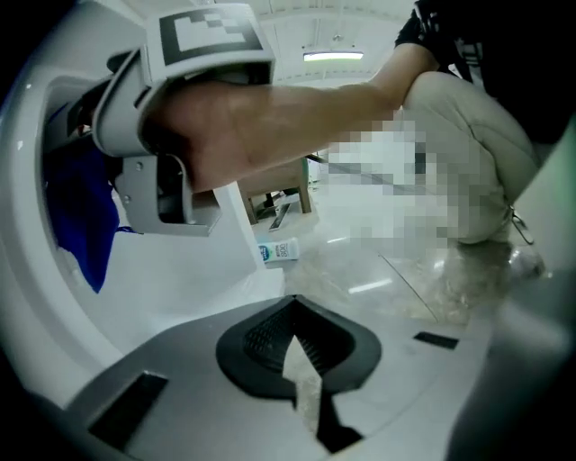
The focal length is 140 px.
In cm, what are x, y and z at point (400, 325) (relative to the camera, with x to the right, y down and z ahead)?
(17.1, 14.9, 14.8)

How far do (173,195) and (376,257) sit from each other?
0.410 metres

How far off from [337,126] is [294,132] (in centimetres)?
3.4

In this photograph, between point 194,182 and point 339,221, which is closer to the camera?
point 194,182

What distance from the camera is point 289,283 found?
0.323m

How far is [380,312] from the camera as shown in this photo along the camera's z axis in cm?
18.4

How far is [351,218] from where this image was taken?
2.070ft

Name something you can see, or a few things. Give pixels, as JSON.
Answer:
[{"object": "hanging cloth", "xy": [85, 216]}, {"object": "door", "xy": [36, 297]}]

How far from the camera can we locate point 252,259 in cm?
26.5

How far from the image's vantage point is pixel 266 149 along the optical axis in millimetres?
90

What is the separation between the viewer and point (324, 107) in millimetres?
76

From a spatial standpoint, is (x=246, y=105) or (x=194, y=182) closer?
(x=246, y=105)

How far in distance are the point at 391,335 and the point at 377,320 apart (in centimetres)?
3.4

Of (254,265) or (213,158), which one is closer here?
(213,158)

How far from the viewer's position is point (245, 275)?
25.3cm

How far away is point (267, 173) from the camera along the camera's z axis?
86.1 cm

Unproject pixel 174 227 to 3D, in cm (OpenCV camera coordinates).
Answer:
(-8.8, -0.2, 8.5)

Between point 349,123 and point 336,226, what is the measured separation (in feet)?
1.743
